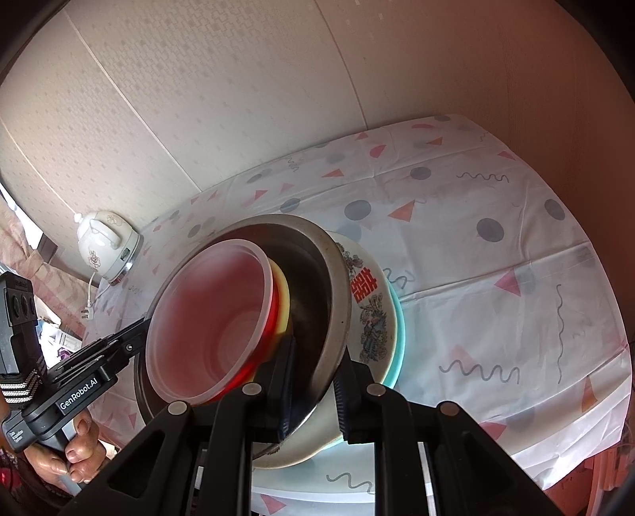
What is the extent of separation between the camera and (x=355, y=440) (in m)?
0.067

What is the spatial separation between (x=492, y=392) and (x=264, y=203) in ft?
1.213

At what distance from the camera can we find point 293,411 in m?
0.094

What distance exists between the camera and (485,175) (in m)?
0.226

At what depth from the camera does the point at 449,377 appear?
15.1 centimetres

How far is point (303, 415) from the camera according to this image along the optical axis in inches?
3.59

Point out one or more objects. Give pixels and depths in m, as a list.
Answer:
- kettle (105, 246): 0.402 m
- red-lettered plate (367, 294): 0.163 m

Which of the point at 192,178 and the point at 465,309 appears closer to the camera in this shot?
the point at 465,309

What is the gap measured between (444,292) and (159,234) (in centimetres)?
55.6

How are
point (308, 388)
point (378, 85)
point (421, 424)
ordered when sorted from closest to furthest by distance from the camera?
point (421, 424) → point (308, 388) → point (378, 85)

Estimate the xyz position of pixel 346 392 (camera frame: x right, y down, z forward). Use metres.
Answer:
(0.012, 0.041, 0.078)

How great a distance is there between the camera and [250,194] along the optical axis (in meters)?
0.393

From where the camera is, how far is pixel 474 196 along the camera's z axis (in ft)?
0.724

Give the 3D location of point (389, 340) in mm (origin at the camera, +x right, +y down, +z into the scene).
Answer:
(44, 36, 132)

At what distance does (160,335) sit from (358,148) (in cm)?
37.4

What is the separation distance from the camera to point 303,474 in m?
0.145

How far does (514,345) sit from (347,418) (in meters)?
0.163

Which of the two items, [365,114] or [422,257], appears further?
[365,114]
